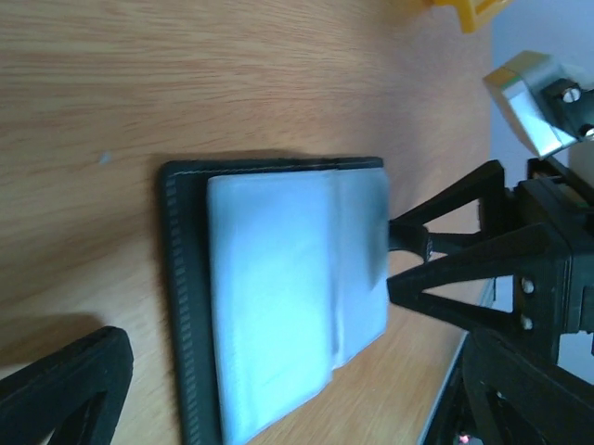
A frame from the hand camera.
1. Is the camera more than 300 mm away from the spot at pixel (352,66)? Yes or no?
no
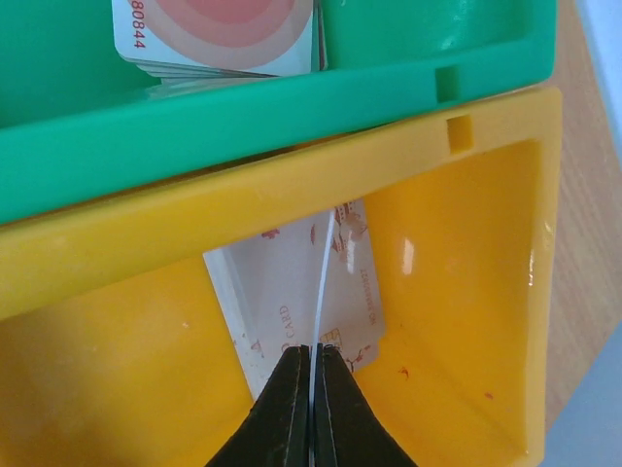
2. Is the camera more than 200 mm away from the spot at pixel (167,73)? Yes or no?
no
